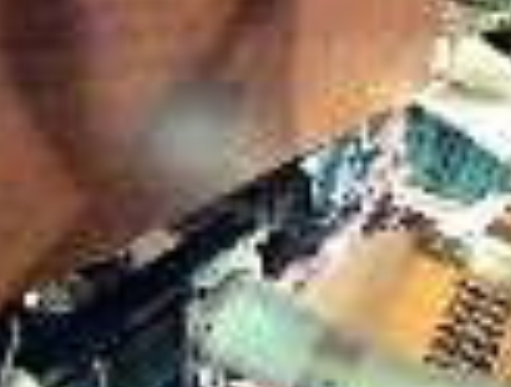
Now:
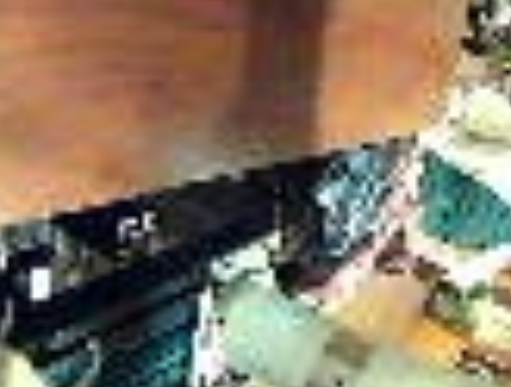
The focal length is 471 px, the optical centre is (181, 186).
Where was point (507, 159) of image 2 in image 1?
[494, 110]
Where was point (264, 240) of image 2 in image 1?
[250, 236]
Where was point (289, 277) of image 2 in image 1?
[278, 250]
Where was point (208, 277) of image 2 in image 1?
[196, 289]
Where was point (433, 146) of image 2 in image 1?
[419, 100]
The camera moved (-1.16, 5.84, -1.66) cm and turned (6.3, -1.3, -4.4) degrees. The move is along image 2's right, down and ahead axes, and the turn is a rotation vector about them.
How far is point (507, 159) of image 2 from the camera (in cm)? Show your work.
Same point in image 1: (494, 110)
Lens distortion: too large to triangulate
Estimated depth ~ 102.9 cm
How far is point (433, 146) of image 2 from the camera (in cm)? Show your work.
Same point in image 1: (419, 100)
Lens distortion: too large to triangulate
Estimated depth ~ 112.4 cm
